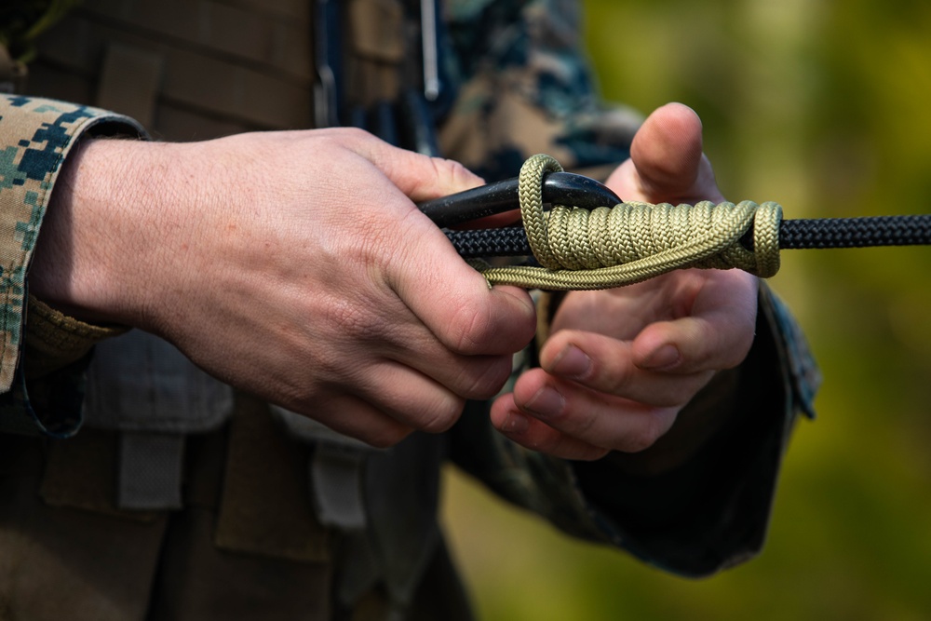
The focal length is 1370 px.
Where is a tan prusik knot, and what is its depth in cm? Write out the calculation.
Position in the image: (633, 238)
Edge pixels: (482, 272), (778, 238)
Apparent size = sqrt((778 - 482)**2 + (272 - 238)**2) = 298 px
Actual size ~ 10.7 cm
Depth = focal length * actual size / apparent size = 1370 * 10.7 / 298 = 49.2 cm
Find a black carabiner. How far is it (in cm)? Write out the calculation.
Position in the image: (508, 198)
Edge pixels: (421, 209), (616, 195)
Apparent size = sqrt((616 - 421)**2 + (209 - 195)**2) = 196 px
Actual size ~ 7.3 cm
Depth = focal length * actual size / apparent size = 1370 * 7.3 / 196 = 51.0 cm
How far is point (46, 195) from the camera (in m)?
0.503
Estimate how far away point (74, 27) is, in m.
0.645
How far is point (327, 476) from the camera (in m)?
0.661
